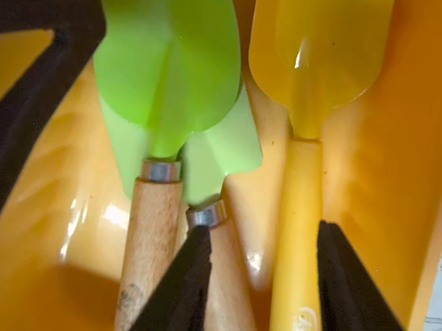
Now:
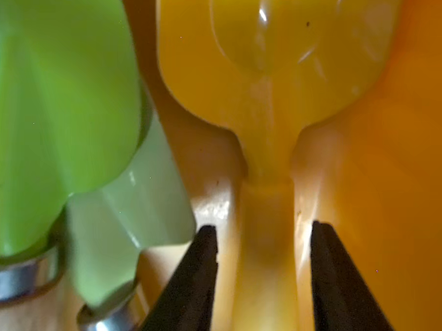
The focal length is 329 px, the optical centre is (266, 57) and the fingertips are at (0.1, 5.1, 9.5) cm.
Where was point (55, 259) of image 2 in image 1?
[179, 169]
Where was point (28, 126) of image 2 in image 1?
[177, 87]
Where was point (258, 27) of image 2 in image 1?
[304, 46]
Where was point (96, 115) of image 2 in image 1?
[213, 84]
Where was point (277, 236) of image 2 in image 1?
[314, 168]
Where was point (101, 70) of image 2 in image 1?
[219, 59]
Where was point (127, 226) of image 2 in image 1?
[219, 159]
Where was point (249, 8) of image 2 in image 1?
[298, 33]
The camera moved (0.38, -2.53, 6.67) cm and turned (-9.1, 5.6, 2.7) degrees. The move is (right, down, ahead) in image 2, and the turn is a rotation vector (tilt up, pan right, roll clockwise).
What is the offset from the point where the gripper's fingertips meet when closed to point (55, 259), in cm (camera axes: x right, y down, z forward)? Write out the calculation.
In image 1: (179, 169)
Lens distortion: small
With the camera's turn undone = (179, 169) rotated by (9.1, -5.6, -2.7) degrees = (152, 120)
Shift in y = 120 - 259 = -139 px
Pixels from centre = 120 - 57 = 63 px
Depth = (focal length * move down - pixels from centre * move ahead) / shift = (329 * (-2.53) - 63 * 6.67) / (-139) = (-832.37 - 420.21) / (-139) = -1252.58 / (-139) = 9.0 cm
Right of the camera ~ -5.8 cm
Down from the camera ~ 5.2 cm
From the fingertips = (right, down, depth) - fingertips = (-5.8, 5.2, 9.0) - (0.1, 5.1, 9.5) = (-5.9, 0.1, -0.5) cm
Would the fingertips close on that exact spot? no
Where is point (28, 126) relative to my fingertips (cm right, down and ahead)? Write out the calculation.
In image 1: (177, 87)
Lens distortion: small
With the camera's turn undone = (177, 87) rotated by (9.1, -5.6, -2.7) degrees = (142, 40)
Shift in x = 142 - 28 = 114 px
Pixels from centre = 142 - 266 = -124 px
Depth = (focal length * move right - pixels from centre * move ahead) / shift = (329 * 0.38 - (-124) * 6.67) / 114 = (125.02 - (-827.08)) / 114 = 952.1 / 114 = 8.4 cm
Right of the camera ~ -6.0 cm
Down from the camera ~ 1.6 cm
From the fingertips = (right, down, depth) - fingertips = (-6.0, 1.6, 8.4) - (0.1, 5.1, 9.5) = (-6.1, -3.5, -1.1) cm
Would the fingertips close on that exact spot? no
